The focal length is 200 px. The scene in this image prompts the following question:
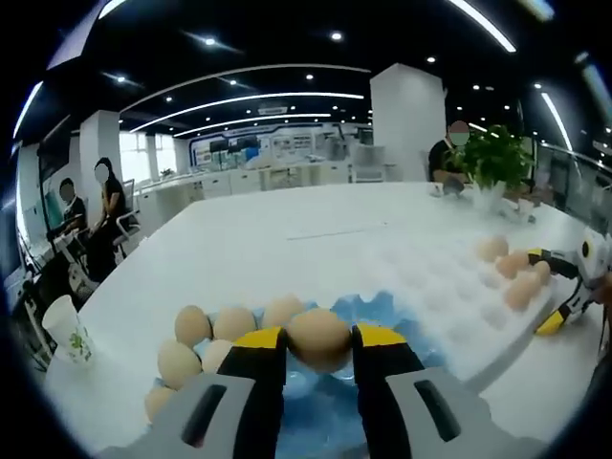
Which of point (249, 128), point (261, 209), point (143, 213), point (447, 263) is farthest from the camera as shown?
point (249, 128)

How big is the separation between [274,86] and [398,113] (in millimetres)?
2932

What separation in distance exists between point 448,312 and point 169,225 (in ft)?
2.558

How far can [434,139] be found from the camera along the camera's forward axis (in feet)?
8.979

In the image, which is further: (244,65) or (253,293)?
(244,65)

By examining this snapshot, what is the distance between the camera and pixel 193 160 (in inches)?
198.32

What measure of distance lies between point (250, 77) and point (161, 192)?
298.5 cm

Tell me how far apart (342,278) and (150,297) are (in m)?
0.315

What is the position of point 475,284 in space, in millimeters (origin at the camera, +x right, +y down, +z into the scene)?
(204, 65, 190)

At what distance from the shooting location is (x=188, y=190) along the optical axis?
255.6 centimetres

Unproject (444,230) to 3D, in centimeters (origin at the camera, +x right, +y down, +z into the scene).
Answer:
(31.8, -0.5, 42.4)

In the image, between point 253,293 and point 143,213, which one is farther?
point 143,213

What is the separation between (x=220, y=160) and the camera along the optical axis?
196.52 inches

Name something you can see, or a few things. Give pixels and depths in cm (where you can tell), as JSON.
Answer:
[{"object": "egg tray", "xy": [449, 287], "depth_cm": 19.6}, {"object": "crinkled blue tray", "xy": [382, 311], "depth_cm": 19.0}, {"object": "potted plant", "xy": [492, 163]}]

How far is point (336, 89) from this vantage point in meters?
3.969

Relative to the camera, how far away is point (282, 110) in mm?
4929

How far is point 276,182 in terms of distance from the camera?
2.784 metres

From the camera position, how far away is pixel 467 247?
10.98 inches
